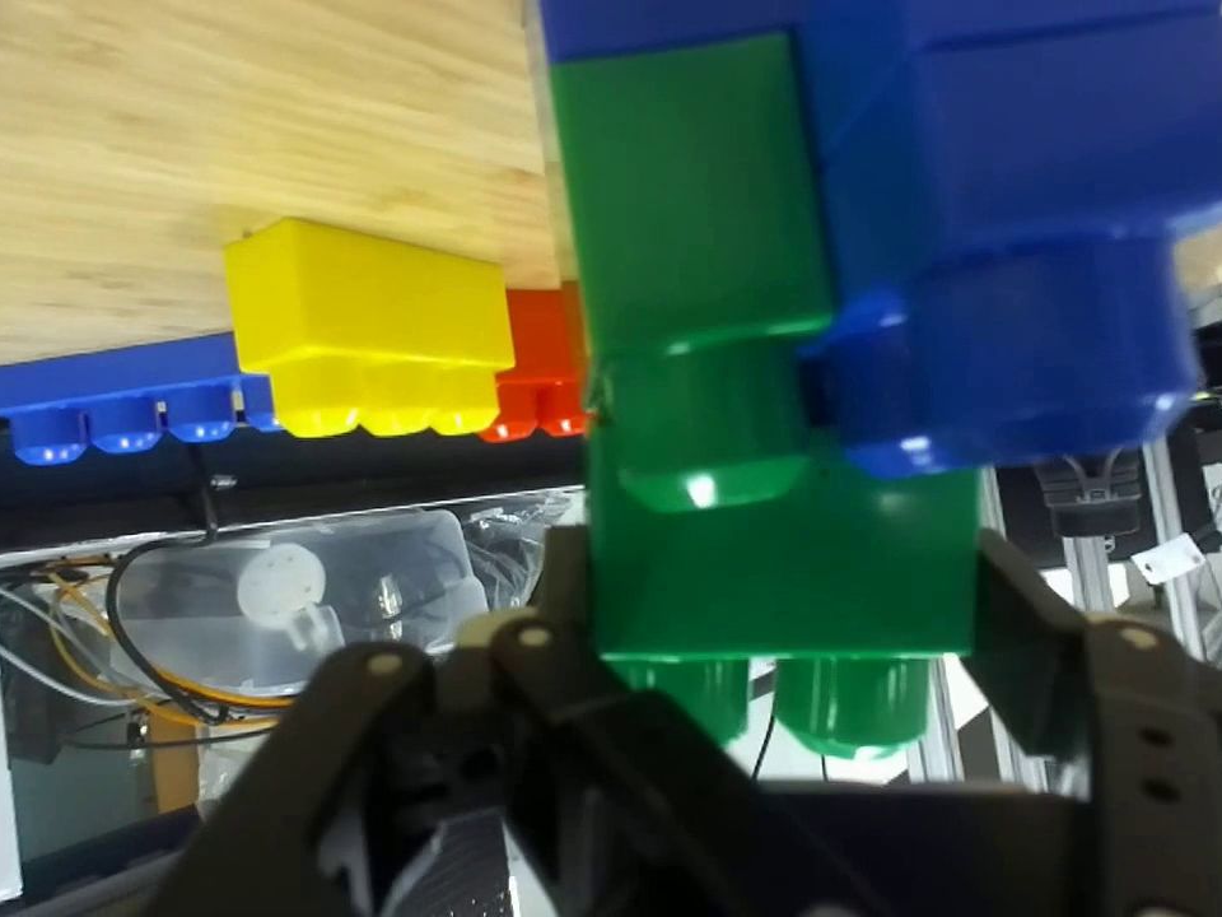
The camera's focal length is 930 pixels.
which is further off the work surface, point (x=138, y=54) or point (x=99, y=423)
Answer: Point (x=99, y=423) is higher.
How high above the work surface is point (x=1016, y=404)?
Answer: Its height is 0.094 metres.
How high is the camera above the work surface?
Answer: It's 0.101 metres up.
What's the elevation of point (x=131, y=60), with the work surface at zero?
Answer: It's 0.000 metres up.
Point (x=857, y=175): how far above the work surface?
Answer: It's 0.063 metres up.
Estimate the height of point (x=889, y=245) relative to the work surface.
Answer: Its height is 0.073 metres.
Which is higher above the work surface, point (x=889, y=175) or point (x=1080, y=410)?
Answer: It's point (x=1080, y=410).
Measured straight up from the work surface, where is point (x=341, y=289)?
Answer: Its height is 0.019 metres.
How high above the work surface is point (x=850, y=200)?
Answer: Its height is 0.065 metres.
